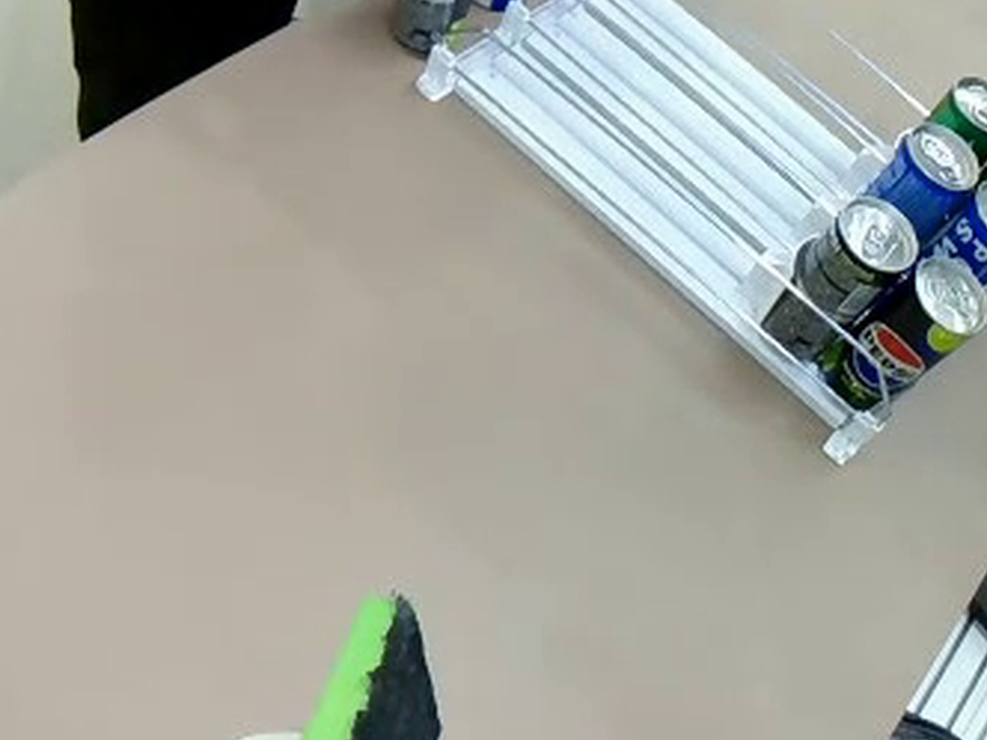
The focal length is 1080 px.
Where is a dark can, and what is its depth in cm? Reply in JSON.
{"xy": [857, 260], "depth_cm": 60.2}
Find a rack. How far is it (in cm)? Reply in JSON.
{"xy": [712, 156], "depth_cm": 76.4}
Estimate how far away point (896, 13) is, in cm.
95.7
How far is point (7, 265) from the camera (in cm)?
54.4
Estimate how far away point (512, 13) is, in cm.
74.4
